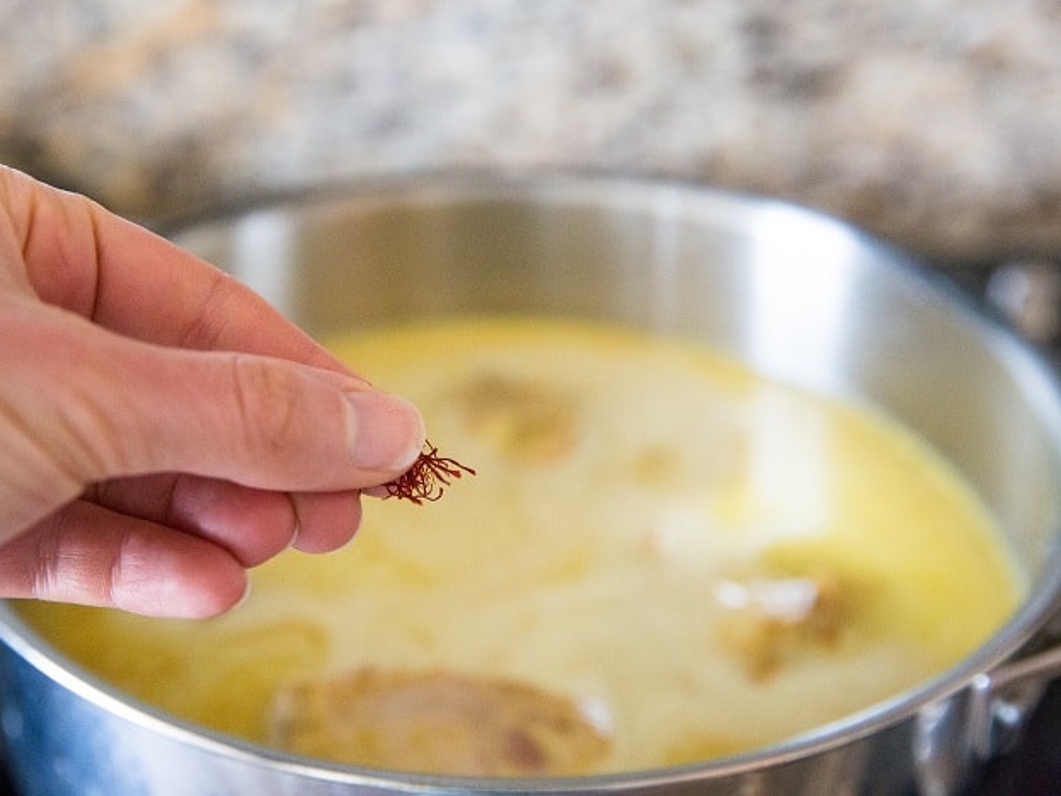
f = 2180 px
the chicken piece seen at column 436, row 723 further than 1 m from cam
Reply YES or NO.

NO.

